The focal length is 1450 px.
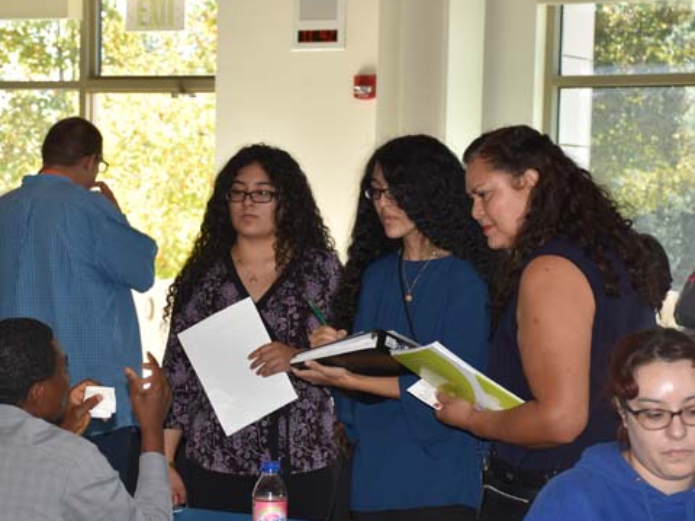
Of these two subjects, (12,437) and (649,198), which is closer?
(12,437)

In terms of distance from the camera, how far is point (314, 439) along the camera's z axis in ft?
12.4

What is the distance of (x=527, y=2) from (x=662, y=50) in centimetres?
75

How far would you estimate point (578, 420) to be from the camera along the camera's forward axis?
2.77 metres

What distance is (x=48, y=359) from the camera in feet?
9.57

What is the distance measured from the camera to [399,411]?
3338mm

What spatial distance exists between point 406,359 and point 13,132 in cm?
650

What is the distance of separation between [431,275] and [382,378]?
28 cm

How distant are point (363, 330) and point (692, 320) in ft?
2.57

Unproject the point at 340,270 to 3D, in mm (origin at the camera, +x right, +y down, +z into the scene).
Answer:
(-20, 28, 3920)

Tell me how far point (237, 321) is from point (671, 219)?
172 inches

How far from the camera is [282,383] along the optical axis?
3772 mm

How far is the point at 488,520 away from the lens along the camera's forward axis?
9.73 feet

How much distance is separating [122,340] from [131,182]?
4.43m

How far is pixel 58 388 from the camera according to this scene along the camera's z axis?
2.95m

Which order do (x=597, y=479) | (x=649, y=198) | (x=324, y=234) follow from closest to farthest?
(x=597, y=479) < (x=324, y=234) < (x=649, y=198)

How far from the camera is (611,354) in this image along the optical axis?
2674mm

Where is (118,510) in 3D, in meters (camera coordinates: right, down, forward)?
(-0.45, 0.48, 2.80)

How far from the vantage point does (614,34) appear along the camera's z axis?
25.3ft

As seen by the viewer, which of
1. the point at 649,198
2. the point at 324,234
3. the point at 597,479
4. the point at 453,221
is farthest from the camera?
the point at 649,198

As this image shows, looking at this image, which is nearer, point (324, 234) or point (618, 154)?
point (324, 234)

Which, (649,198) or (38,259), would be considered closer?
(38,259)

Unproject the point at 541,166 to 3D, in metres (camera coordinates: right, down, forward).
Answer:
(0.39, -0.19, 2.88)
